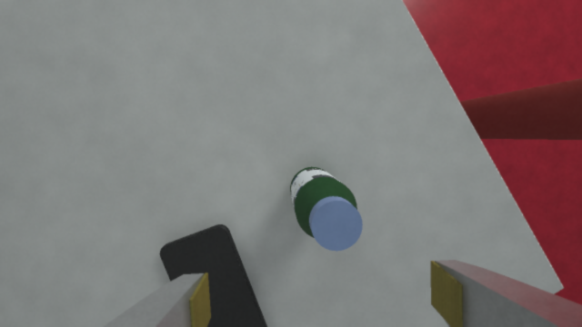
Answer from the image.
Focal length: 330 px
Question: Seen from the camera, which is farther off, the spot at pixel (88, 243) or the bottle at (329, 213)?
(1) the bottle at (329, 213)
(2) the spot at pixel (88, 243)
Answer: 2

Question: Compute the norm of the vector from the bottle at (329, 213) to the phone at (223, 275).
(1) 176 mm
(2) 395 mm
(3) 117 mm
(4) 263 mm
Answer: 1

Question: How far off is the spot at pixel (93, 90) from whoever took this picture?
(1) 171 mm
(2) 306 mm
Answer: 2

